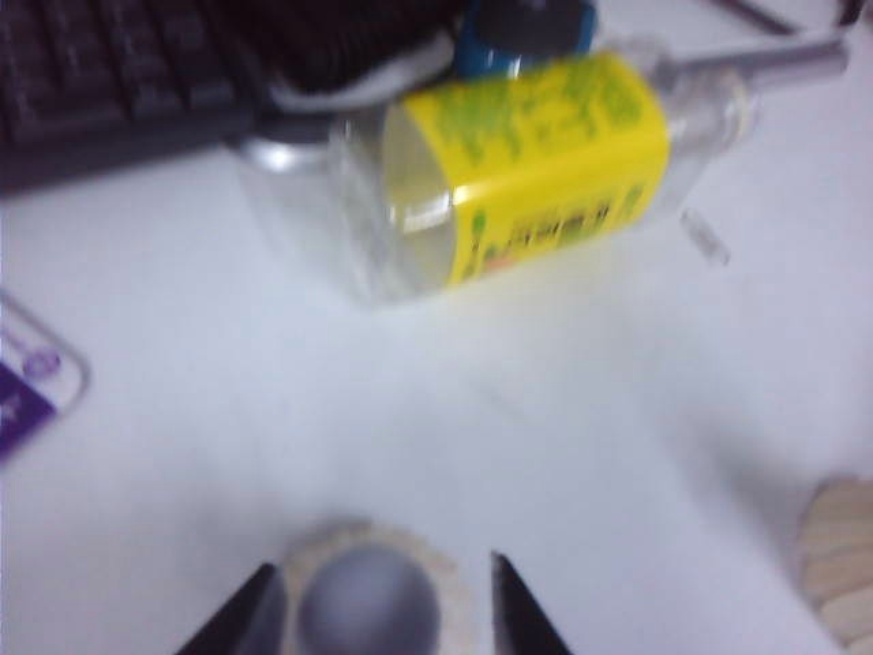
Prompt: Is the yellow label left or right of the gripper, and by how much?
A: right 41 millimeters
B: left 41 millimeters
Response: A

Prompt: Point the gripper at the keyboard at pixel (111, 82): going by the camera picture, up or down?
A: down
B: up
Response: B

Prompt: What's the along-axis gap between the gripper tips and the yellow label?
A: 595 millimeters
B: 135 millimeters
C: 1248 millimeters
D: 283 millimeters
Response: B

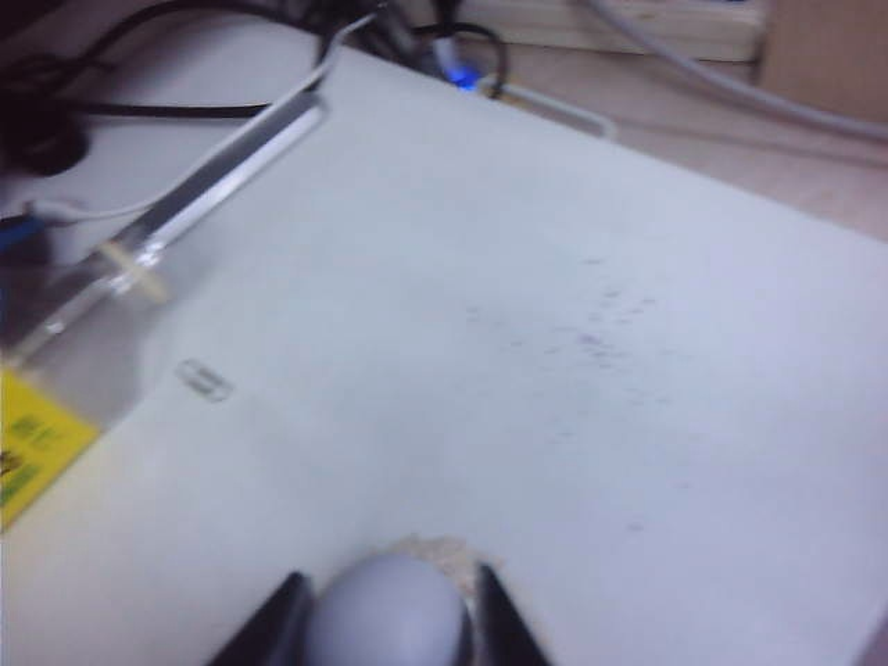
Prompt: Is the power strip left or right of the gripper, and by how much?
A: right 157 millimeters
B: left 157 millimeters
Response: A

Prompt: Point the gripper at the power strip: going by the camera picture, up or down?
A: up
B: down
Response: A

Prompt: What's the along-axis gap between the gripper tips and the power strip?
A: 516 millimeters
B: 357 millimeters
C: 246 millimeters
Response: B

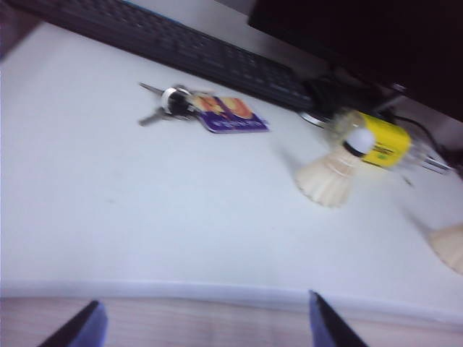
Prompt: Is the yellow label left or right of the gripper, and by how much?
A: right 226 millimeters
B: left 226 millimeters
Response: A

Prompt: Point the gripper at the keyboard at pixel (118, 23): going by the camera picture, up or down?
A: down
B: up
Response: B

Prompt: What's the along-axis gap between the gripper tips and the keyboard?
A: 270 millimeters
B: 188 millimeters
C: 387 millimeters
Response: C

